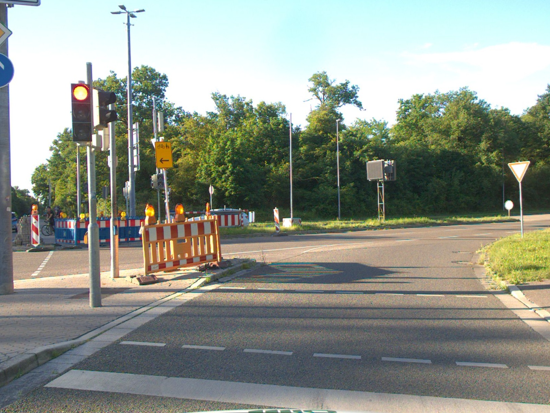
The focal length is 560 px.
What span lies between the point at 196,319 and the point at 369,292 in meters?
3.62

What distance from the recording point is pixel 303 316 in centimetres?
764

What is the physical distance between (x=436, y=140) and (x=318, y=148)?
21303 mm

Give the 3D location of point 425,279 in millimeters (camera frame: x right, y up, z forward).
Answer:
(3048, -1422, 11348)

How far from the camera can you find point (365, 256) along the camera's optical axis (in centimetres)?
1627

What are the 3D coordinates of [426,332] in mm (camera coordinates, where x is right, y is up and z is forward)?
(1816, -1447, 6729)

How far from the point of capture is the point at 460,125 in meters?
73.8

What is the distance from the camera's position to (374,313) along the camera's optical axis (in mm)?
7904

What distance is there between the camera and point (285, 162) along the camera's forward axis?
67362 mm

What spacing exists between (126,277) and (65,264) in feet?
15.0

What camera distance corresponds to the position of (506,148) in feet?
254

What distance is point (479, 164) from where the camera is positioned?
73528 mm

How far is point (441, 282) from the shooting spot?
10.9 m

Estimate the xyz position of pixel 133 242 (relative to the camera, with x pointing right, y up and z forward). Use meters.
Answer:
(-6.12, -1.49, 23.94)

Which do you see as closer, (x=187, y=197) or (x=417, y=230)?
(x=417, y=230)

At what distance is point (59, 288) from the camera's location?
10.2 meters

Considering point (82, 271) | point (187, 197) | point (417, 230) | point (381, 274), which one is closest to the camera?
point (381, 274)

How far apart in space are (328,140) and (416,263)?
54775mm

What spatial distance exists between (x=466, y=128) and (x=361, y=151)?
63.1ft

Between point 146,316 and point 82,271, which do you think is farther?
point 82,271

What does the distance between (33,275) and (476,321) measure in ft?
31.1

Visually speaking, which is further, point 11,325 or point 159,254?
point 159,254

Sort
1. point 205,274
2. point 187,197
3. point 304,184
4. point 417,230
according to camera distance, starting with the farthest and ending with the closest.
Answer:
point 304,184 → point 187,197 → point 417,230 → point 205,274
